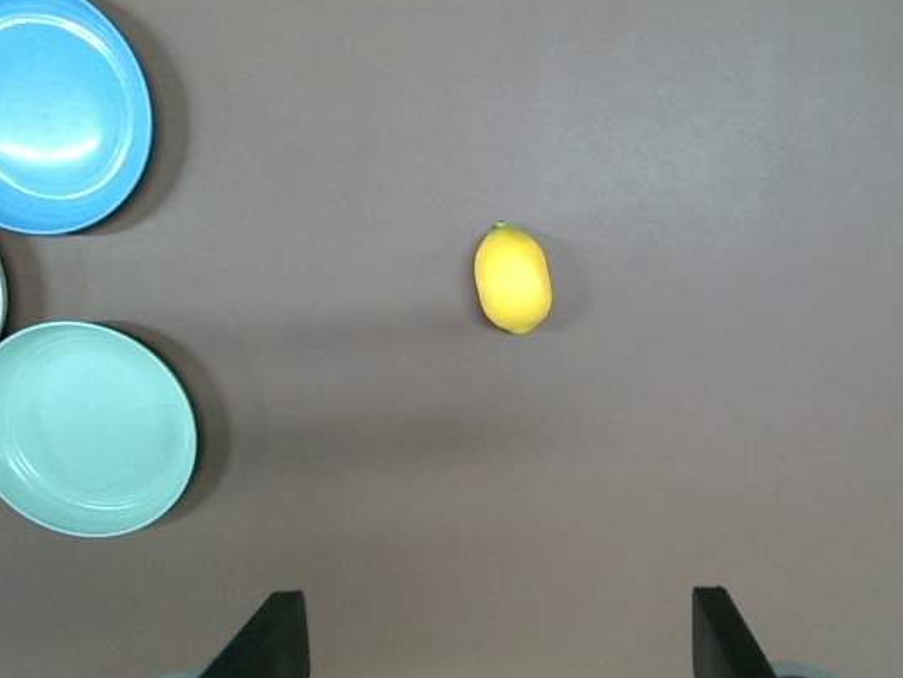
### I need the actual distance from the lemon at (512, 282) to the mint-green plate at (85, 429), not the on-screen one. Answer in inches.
16.3 in

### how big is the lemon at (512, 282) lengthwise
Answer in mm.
92 mm

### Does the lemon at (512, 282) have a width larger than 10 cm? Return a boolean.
false

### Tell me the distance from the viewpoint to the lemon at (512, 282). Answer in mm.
514 mm

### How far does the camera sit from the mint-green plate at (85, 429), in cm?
58.6 cm

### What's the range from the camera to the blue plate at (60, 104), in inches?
21.0 in

